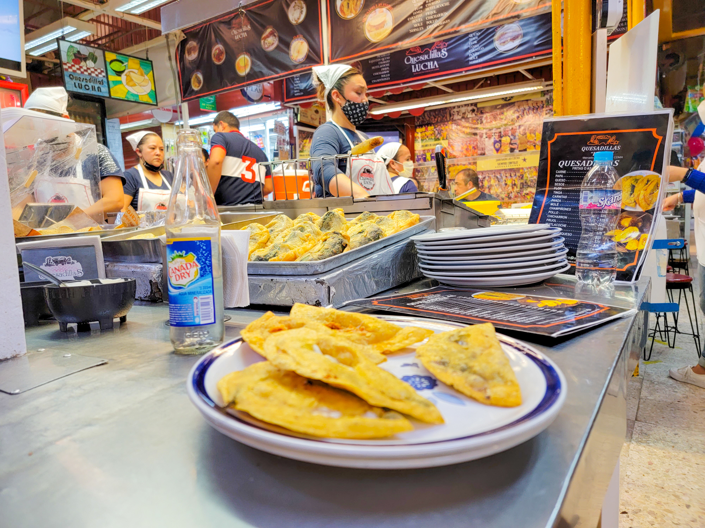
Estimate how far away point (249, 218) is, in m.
2.02
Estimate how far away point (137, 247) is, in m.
1.46
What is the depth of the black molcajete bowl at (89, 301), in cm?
106.0
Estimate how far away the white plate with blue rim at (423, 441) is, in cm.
41.7
